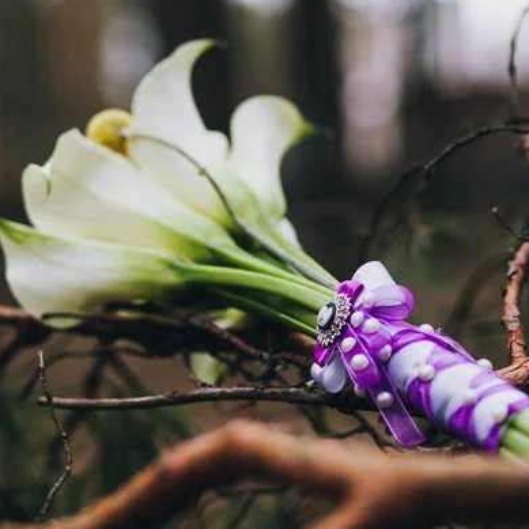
The width of the purple ribbon at pixel (x=438, y=355) is 40 mm.
The width across the purple ribbon bow works out to 60 mm.
The camera depth at the purple ribbon at pixel (x=438, y=355) is 468 mm.
